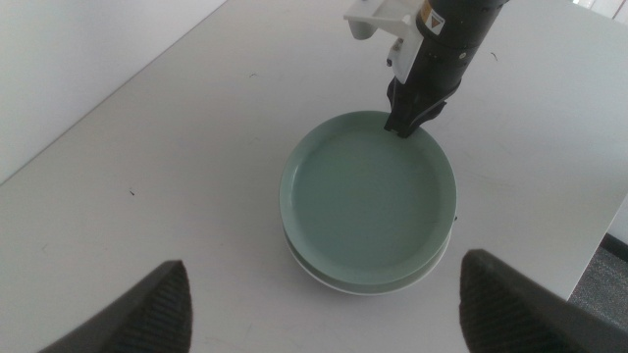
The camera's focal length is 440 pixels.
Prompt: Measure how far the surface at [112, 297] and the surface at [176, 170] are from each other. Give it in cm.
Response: Around 17.1 centimeters

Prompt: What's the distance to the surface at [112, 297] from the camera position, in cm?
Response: Around 49.5 centimeters

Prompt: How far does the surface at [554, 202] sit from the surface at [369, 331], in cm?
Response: Around 25.8 centimeters

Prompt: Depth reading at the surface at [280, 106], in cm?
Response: Around 61.9 centimeters

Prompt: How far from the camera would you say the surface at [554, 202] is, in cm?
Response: Around 50.6 centimeters

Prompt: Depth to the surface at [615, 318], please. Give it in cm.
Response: Around 124.4 centimeters

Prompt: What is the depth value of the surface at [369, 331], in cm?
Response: Around 45.2 centimeters

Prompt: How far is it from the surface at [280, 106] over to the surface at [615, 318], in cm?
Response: Around 119.7 centimeters

